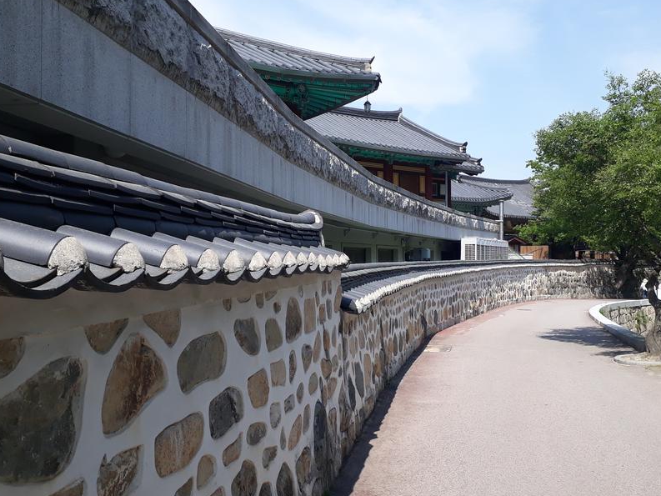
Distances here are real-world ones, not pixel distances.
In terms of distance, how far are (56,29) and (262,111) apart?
385cm

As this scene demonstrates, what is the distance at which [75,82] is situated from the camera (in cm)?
387

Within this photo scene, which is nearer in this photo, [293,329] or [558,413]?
[293,329]

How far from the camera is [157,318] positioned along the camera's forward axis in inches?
99.8

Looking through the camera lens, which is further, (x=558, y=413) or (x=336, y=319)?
(x=558, y=413)

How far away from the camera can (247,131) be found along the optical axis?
23.3ft

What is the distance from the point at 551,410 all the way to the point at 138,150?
6845 millimetres

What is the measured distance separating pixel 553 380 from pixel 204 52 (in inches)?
336

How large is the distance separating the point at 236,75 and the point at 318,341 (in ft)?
9.96

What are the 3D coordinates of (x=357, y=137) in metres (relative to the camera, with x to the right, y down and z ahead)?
(1.08, -4.45, 24.47)

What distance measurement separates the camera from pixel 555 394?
32.1 ft

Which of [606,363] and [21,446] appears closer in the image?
[21,446]

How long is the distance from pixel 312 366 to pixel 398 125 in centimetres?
2655

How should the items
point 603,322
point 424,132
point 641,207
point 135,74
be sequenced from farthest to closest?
point 424,132 → point 603,322 → point 641,207 → point 135,74

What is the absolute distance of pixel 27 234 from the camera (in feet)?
4.94

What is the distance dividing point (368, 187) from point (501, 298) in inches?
573

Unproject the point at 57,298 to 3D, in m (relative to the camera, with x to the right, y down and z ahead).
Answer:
(-0.81, 0.15, 1.83)

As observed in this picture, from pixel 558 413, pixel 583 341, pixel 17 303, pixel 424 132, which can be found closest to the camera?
pixel 17 303

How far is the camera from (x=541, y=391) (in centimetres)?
1002

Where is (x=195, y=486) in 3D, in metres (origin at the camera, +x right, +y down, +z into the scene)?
(-0.62, 1.10, 2.85)

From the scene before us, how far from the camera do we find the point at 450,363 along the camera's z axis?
12.3m

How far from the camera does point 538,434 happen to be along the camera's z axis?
7.57 m

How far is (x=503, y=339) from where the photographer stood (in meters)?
16.0
